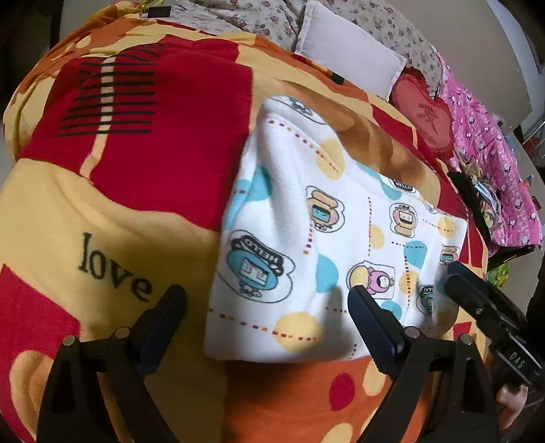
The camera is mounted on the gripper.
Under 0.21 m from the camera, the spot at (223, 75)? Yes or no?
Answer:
Yes
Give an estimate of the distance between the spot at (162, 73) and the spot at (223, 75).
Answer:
0.050 m
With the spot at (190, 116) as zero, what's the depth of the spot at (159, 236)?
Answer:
-0.026 m
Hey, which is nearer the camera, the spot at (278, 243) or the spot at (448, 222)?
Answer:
The spot at (278, 243)
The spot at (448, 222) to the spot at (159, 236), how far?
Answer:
0.280 m
